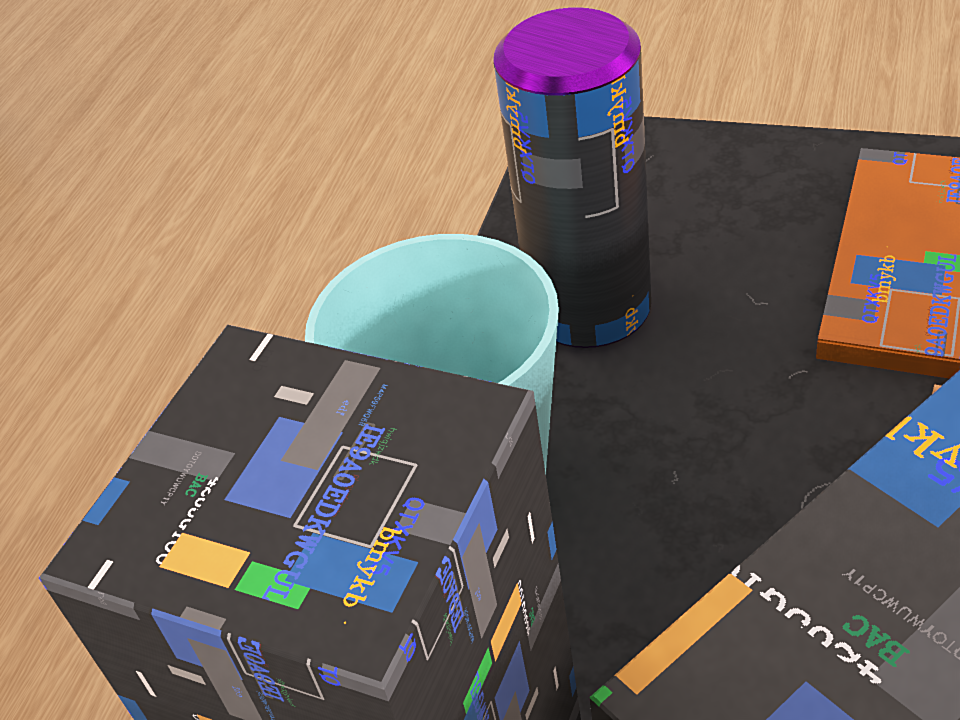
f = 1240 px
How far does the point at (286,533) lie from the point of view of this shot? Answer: 23.0 cm
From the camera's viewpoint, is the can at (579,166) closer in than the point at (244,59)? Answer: yes
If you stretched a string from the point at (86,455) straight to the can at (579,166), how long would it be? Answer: 139.5 cm
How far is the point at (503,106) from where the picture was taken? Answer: 45.1 cm
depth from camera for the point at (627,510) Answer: 46.2 cm
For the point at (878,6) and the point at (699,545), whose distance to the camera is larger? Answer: the point at (878,6)
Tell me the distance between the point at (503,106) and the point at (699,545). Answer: 17.4 cm
